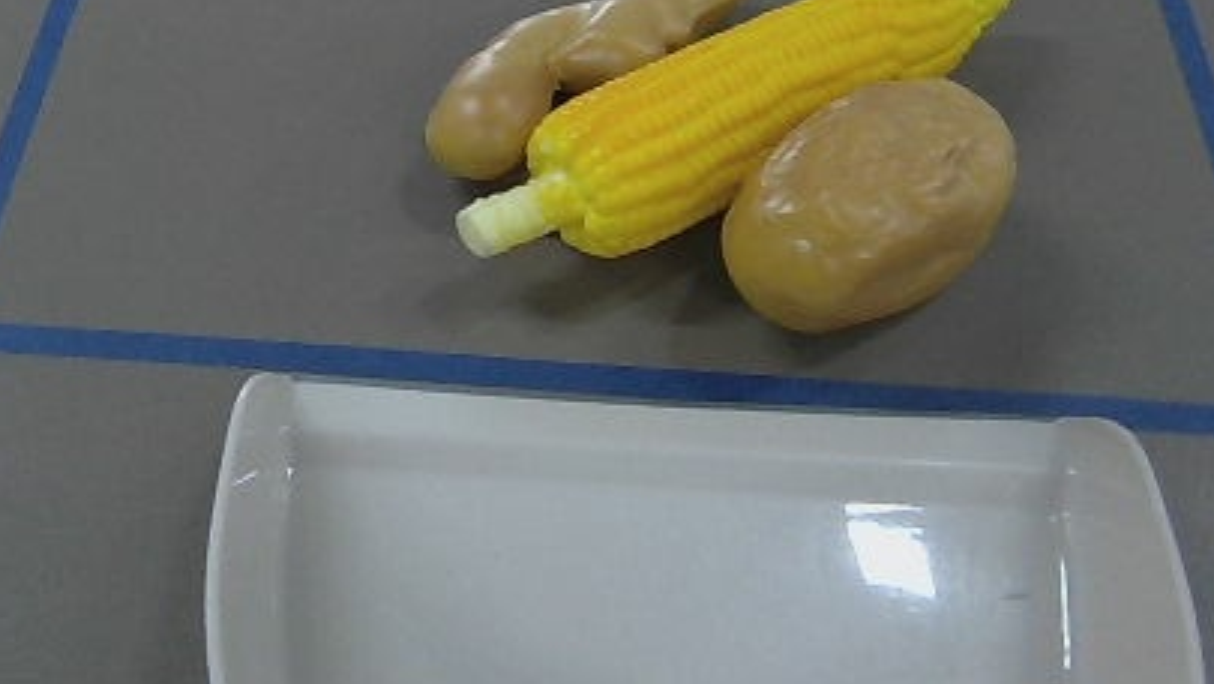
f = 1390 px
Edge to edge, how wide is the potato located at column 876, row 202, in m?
Around 0.088 m across.

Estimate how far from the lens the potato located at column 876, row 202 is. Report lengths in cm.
About 37.4 cm.

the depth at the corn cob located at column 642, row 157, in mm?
It's 397 mm away.

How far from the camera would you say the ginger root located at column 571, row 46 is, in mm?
Maybe 445 mm.

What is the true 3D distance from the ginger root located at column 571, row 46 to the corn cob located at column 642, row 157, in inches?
About 2.5 in apart.

